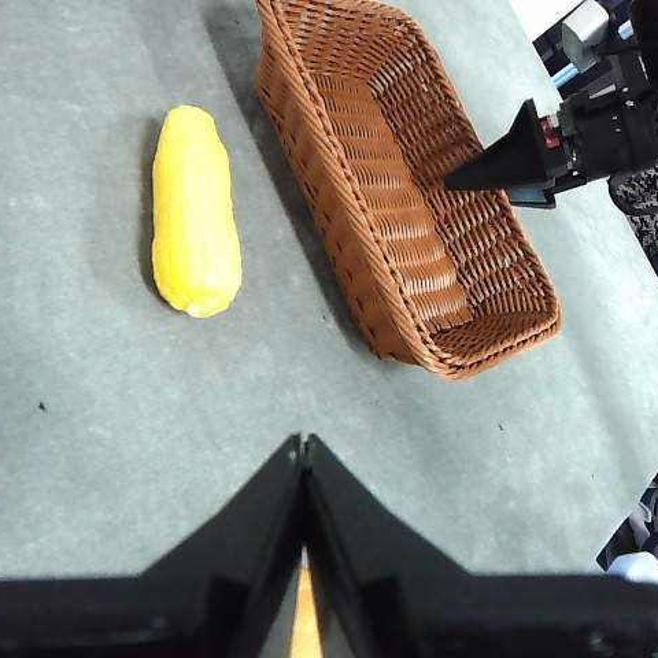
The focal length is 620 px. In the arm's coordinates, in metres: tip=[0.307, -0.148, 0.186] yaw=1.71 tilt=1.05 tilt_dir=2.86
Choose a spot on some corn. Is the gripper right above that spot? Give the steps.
Corn: at (195, 209)
Going straight down, the gripper lands at: (53, 581)
Offset right in the image ≈ 0.022 m
Offset up in the image ≈ 0.180 m
Image right, in the arm's axes = (cos(yaw), sin(yaw)) = (cos(1.71), sin(1.71)) = (-0.139, 0.990)
Image up, in the arm's axes = (-sin(yaw), cos(yaw)) = (-0.990, -0.139)
Move = offset right × image right + offset up × image up = 0.022 × (-0.139, 0.990) + 0.180 × (-0.990, -0.139) = (-0.181, -0.003) m
New position = tip + move = (0.307, -0.148) + (-0.181, -0.003) = (0.126, -0.151) m
Length of the move = √((-0.181)² + (-0.003)²) = 0.181 m
Lined up (within 0.02 m)? 0.181 ≥ 0.02, so no
